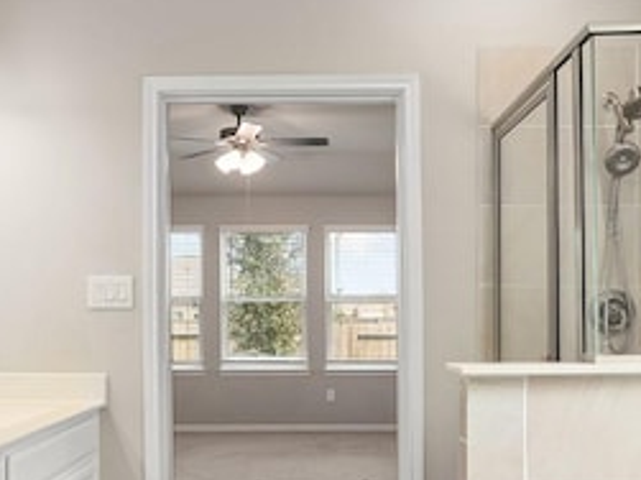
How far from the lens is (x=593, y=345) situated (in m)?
1.69

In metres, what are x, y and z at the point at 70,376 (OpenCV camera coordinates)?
(-0.91, 0.50, 2.59)

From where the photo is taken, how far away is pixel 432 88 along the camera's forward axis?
2.71 metres

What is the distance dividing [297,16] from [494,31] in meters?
0.71

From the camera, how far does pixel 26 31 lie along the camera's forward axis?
2.75 m

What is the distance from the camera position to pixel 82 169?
270cm

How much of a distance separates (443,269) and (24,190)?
155cm

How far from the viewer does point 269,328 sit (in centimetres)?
721

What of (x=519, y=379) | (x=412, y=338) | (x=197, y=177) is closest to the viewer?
(x=519, y=379)

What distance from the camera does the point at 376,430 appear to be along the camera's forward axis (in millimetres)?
6997

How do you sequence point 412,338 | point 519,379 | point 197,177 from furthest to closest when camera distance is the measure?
1. point 197,177
2. point 412,338
3. point 519,379

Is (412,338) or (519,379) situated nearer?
(519,379)

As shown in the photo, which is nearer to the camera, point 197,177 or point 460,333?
point 460,333

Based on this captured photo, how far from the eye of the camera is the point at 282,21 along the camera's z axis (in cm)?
275

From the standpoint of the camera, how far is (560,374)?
1595 millimetres

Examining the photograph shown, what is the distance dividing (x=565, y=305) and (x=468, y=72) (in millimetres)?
1099

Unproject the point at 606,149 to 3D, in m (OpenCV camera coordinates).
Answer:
(0.72, -0.22, 1.88)

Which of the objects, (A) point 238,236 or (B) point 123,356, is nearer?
(B) point 123,356

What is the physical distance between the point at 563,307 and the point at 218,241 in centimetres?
546

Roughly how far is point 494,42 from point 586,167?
3.19 feet

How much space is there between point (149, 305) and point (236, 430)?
4.70 metres

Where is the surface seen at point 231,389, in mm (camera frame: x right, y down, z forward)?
(-892, 1504, 7094)

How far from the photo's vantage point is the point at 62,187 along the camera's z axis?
106 inches
